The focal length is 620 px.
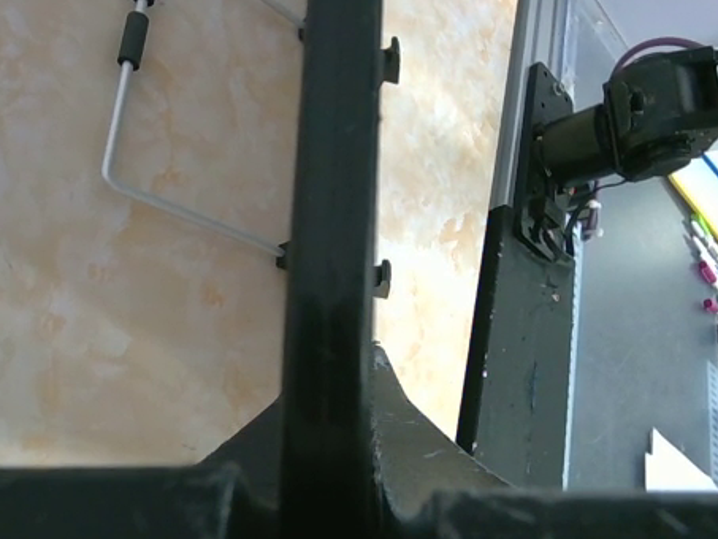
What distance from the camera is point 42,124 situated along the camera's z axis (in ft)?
0.846

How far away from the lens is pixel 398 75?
17.11 inches

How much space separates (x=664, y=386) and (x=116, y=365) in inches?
25.01

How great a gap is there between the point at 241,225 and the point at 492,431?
0.245 m

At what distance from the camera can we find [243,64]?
13.68 inches

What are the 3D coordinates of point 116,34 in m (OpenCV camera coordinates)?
(-0.116, -0.112, 0.293)

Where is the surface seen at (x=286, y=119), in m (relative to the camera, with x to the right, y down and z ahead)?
(-0.043, -0.087, 0.363)

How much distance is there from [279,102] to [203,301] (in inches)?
5.23

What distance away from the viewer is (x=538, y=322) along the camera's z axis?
52.1 centimetres

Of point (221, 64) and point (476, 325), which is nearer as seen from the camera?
point (221, 64)

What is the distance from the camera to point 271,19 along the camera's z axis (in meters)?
0.370

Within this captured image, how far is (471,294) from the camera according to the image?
0.469 m

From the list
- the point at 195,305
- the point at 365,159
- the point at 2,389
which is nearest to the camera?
the point at 365,159

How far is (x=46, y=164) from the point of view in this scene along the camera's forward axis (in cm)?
25.6

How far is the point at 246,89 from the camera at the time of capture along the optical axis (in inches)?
13.58

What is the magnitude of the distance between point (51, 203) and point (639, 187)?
27.34 inches

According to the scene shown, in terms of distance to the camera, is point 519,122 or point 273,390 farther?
point 519,122
